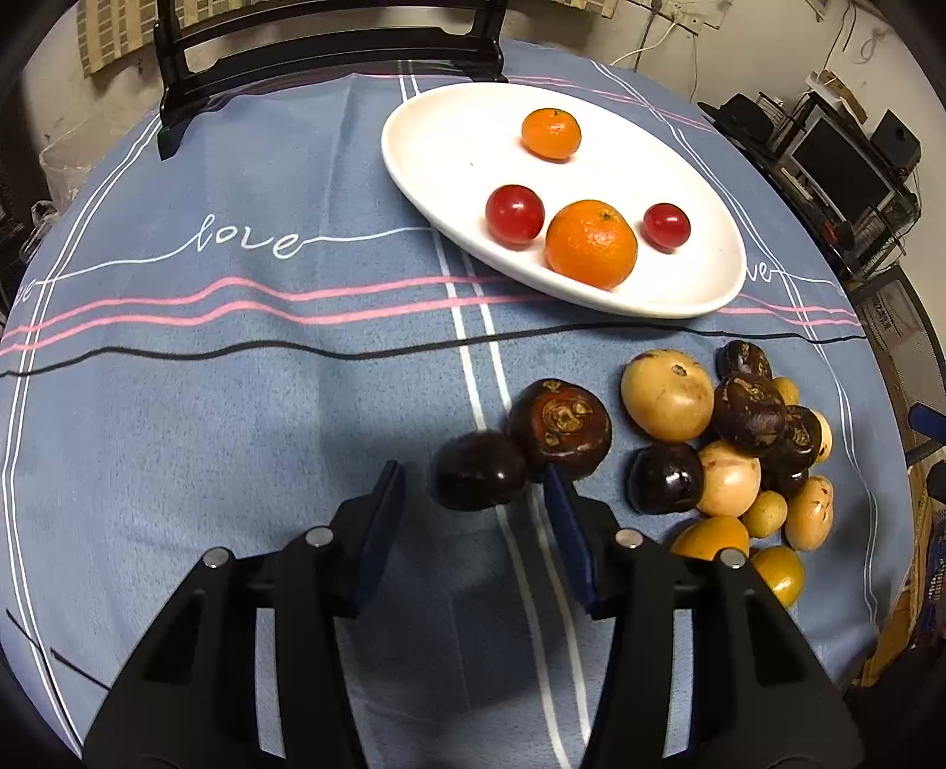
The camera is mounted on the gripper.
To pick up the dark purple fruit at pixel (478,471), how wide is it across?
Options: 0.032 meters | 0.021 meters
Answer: 0.032 meters
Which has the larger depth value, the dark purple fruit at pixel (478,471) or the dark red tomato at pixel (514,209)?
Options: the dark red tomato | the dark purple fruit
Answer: the dark red tomato
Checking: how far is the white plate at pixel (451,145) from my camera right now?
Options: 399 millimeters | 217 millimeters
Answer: 217 millimeters
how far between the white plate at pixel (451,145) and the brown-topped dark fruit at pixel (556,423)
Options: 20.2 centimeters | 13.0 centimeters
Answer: 20.2 centimeters
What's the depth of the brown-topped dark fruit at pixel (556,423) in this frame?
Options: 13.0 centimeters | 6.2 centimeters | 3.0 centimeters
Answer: 13.0 centimeters
